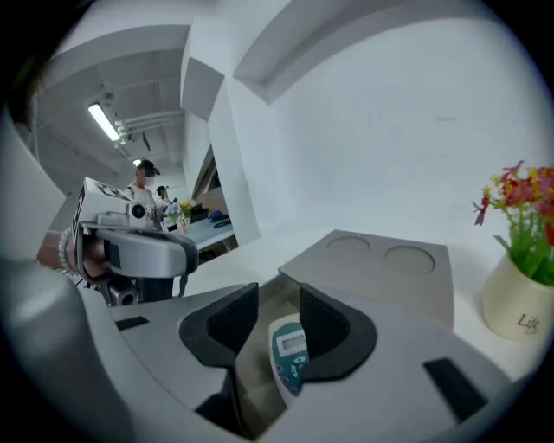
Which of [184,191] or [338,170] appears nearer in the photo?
[338,170]

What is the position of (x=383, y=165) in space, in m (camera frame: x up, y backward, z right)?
(0.149, -0.287, 0.288)

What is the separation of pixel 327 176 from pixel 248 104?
468 millimetres

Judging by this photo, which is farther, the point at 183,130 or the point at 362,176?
the point at 183,130

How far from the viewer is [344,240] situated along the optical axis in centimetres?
26.0

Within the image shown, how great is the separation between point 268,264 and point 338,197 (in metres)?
0.322

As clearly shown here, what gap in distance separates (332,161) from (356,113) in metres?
0.166

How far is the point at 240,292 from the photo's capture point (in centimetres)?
8.3

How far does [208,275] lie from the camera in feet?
1.087

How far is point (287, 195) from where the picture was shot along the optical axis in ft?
2.003

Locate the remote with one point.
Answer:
(291, 351)

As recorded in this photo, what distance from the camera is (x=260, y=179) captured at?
1.708 ft

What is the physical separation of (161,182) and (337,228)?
578.3 cm

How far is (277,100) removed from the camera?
0.460 metres

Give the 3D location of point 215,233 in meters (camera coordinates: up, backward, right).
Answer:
(-0.100, -0.924, -0.480)

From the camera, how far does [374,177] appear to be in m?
0.320

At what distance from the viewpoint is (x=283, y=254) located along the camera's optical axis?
0.366m

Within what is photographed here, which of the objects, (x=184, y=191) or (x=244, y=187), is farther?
(x=184, y=191)
